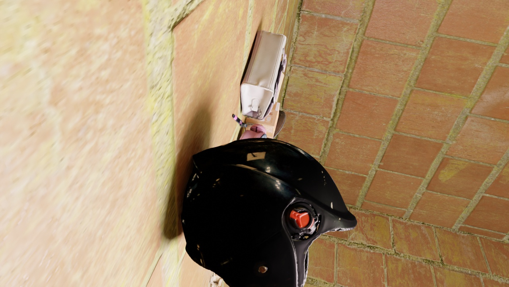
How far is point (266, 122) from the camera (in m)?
1.133
